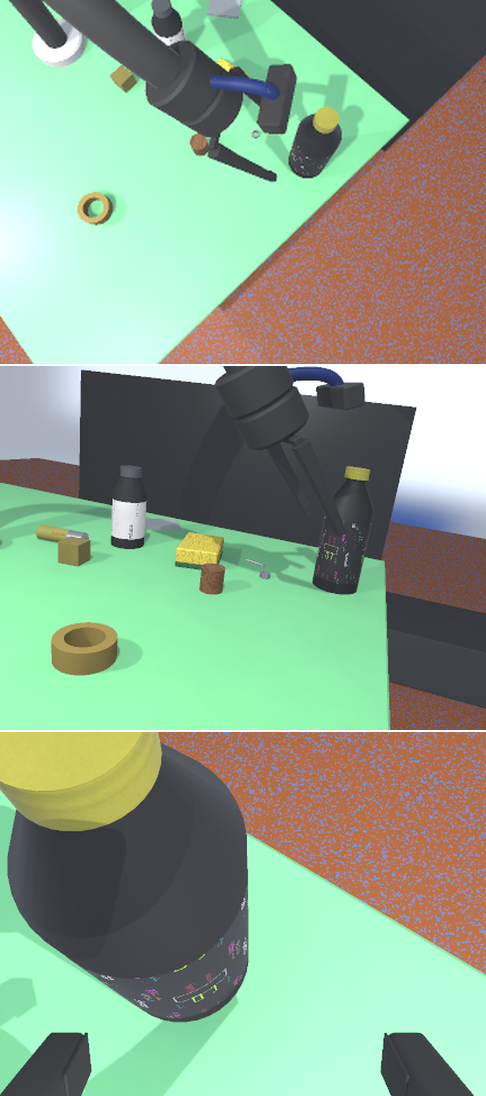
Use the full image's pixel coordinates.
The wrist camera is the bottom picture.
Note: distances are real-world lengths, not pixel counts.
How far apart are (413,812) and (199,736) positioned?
0.477 m

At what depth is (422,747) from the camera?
1074mm

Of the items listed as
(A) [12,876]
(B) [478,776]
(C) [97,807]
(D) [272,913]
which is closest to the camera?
(C) [97,807]

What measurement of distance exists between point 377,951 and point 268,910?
0.175 ft

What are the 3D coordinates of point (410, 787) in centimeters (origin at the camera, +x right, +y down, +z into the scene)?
(34.4, -26.1, 104.4)

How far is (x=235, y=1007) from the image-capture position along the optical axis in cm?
22.6

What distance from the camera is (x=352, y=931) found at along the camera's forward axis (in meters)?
0.236

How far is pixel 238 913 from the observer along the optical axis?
0.138 meters

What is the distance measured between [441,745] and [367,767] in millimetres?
167

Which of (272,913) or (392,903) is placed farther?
(392,903)

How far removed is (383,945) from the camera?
234mm

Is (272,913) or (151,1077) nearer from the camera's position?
(151,1077)

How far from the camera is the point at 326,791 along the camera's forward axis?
1.044m

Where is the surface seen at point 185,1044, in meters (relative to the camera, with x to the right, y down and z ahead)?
(-0.025, 0.057, 0.221)

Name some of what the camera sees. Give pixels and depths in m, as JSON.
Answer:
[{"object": "bottle", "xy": [132, 869], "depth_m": 0.100}]

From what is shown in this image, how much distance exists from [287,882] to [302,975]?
0.046 m

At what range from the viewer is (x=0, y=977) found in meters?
0.232

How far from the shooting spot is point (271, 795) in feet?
3.420
